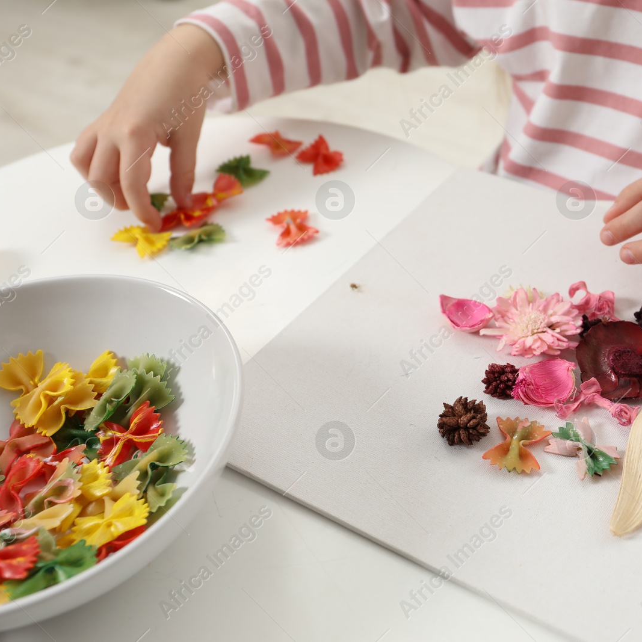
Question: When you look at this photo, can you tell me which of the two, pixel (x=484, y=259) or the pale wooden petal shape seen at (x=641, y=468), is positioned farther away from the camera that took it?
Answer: pixel (x=484, y=259)

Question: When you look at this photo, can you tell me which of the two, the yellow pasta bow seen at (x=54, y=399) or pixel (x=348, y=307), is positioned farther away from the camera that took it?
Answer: pixel (x=348, y=307)

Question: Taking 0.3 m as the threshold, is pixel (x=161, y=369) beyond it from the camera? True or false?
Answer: true

